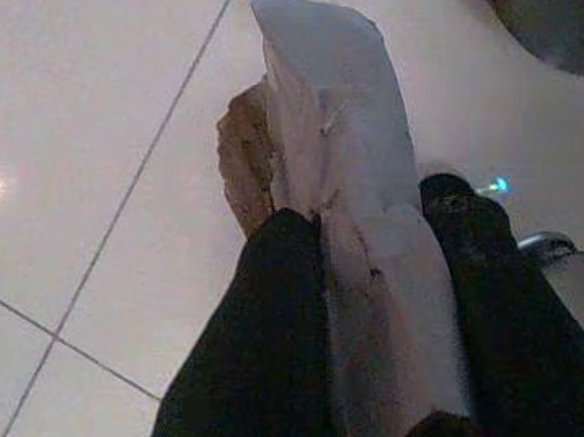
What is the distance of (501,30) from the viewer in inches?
22.69

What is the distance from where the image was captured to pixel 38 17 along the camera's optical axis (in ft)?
2.07

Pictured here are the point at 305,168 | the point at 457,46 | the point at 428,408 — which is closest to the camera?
the point at 428,408

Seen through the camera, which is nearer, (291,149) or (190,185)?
(291,149)

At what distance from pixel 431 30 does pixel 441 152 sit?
0.11m

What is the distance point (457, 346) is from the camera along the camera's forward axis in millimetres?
67

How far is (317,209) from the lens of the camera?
0.09 metres

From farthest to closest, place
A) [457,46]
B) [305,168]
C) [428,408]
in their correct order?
[457,46]
[305,168]
[428,408]

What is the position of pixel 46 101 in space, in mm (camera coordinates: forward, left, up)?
(637, 235, 112)

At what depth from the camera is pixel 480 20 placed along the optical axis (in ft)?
1.90

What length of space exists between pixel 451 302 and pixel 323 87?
0.141 feet

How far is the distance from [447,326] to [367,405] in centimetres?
1.2

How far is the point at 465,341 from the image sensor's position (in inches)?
2.68

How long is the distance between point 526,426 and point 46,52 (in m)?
0.65

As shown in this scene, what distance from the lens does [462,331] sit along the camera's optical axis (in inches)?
2.70

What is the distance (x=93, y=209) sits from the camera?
2.103 feet

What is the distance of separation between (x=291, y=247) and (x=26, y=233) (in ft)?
2.06

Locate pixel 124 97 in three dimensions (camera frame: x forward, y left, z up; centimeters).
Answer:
(62.8, 15.8, 11.5)

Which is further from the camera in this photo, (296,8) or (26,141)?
(26,141)

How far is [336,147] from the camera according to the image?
0.299ft

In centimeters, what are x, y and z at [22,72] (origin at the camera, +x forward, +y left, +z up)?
(63.8, 25.9, 14.1)

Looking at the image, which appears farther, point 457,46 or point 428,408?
point 457,46

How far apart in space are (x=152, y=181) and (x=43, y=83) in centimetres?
14.2
